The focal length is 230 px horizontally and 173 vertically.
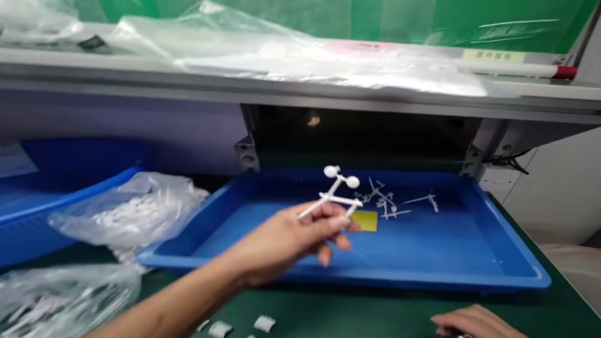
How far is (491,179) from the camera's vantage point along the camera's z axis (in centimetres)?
45.4

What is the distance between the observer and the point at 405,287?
1.102 feet

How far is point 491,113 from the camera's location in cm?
22.0

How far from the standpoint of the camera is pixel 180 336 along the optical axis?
24.4 centimetres

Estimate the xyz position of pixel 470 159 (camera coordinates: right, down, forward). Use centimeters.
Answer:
(35.0, -2.4, 40.7)

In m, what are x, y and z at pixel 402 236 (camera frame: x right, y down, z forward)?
(0.197, 0.177, 0.426)

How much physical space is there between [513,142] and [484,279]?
0.393 metres

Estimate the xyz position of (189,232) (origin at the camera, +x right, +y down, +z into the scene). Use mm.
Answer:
(-168, 135, 457)

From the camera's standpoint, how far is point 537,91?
0.196m

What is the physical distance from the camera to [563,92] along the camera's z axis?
18.8 centimetres

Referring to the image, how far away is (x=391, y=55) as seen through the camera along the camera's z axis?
1.086 ft

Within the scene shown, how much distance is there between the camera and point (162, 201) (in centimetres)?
41.5

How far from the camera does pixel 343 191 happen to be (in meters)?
0.587
